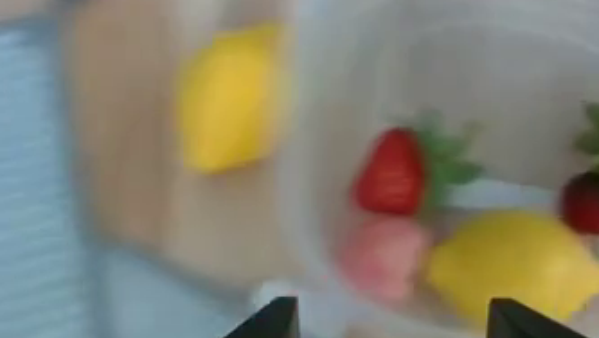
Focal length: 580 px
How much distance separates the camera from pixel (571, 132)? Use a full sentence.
The camera sees pixel (571, 132) at a depth of 9.0 inches.
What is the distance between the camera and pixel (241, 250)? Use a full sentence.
From the lens, pixel (241, 250) is about 8.7 inches away.
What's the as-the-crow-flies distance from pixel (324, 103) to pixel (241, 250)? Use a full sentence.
Taking depth into account, pixel (324, 103) and pixel (241, 250) are 2.6 inches apart.
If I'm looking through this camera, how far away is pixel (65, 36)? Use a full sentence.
From where the picture was taken, pixel (65, 36) is about 9.8 inches away.
